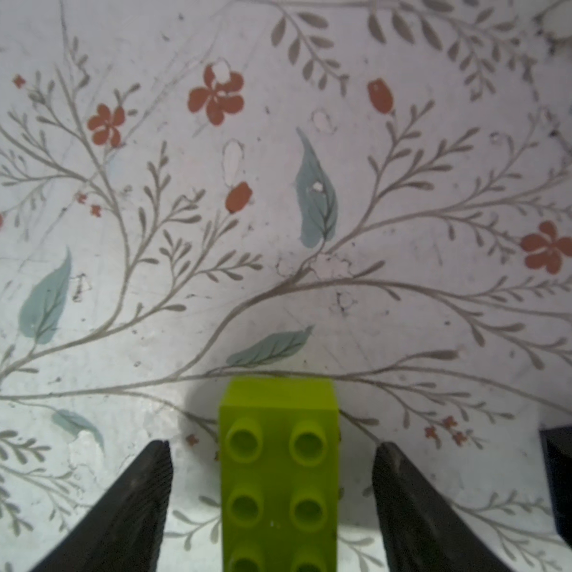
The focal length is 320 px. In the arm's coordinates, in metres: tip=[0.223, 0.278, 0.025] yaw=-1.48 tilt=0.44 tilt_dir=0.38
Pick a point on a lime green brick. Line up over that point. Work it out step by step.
Lime green brick: at (277, 415)
Where the gripper would land: (274, 462)
Error right in the picture ~ 0.003 m
Error up in the picture ~ 0.019 m
Picture right, in the arm's axes = (cos(yaw), sin(yaw)) = (cos(-1.48), sin(-1.48)) = (0.091, -0.996)
Picture up, in the arm's axes = (-sin(yaw), cos(yaw)) = (0.996, 0.091)
Move = error right * picture right + error up * picture up = 0.003 * (0.091, -0.996) + 0.019 * (0.996, 0.091) = (0.019, -0.001) m
New position = tip + move = (0.223, 0.278) + (0.019, -0.001) = (0.242, 0.277) m
Distance to move = sqrt(0.019**2 + (-0.001)**2) = 0.019 m
Lined up already (within 0.02 m)? 0.019 < 0.02, so yes
